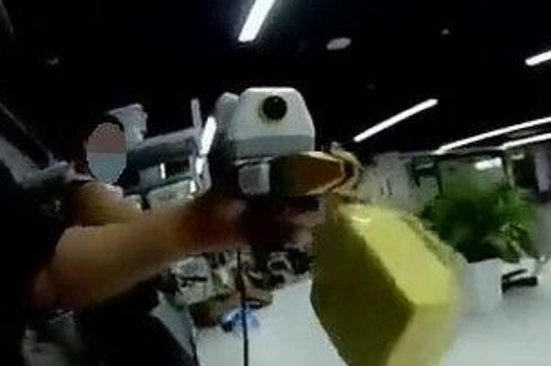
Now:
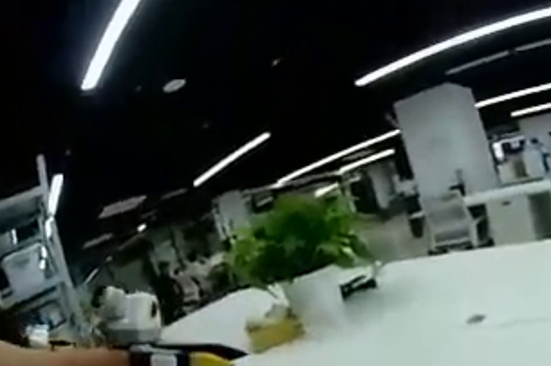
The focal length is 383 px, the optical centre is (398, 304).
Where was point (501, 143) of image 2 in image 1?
out of view
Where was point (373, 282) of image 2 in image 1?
[533, 279]
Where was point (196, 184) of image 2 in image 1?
[356, 140]
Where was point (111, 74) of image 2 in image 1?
[270, 29]
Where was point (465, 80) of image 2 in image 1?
out of view
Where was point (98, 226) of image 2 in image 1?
hidden
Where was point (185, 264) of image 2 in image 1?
hidden
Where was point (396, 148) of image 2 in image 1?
out of view
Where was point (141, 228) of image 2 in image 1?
hidden
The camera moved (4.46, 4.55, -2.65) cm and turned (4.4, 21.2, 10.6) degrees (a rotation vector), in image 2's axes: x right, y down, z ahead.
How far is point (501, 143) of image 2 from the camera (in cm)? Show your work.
Same point in image 1: out of view, so can't triangulate
Depth ≈ 543.7 cm
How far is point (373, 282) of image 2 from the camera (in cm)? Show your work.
Same point in image 1: (533, 279)
Lens distortion: too large to triangulate
Depth ≈ 111.7 cm
